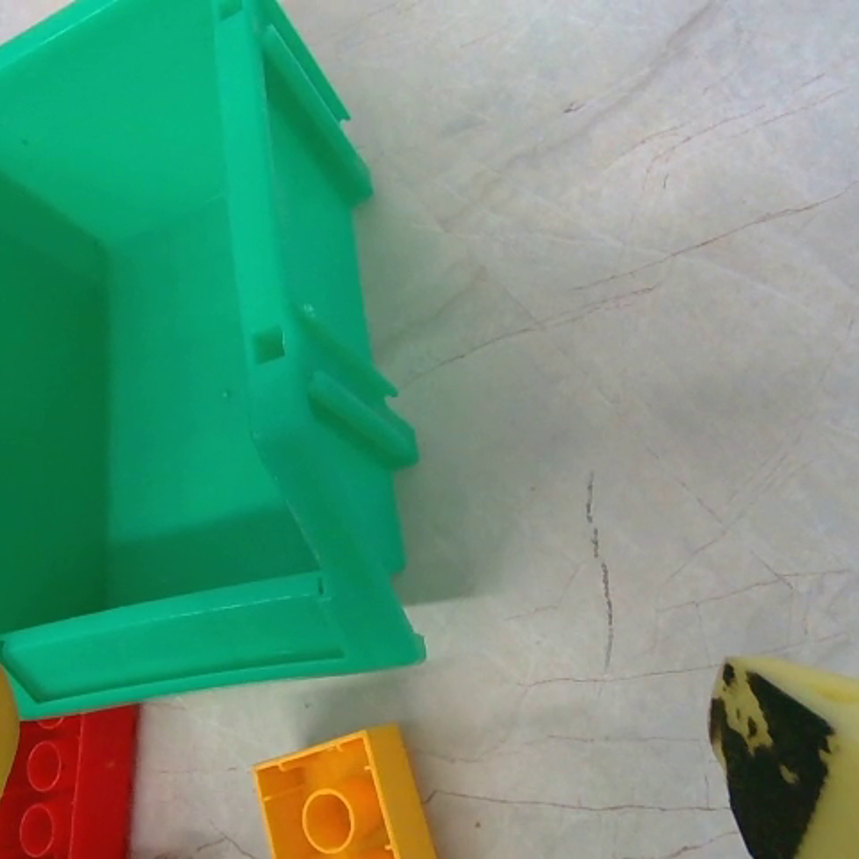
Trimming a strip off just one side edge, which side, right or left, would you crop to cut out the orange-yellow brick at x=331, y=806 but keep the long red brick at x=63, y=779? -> Right.
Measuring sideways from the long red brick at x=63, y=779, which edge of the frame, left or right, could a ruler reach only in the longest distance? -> Right.
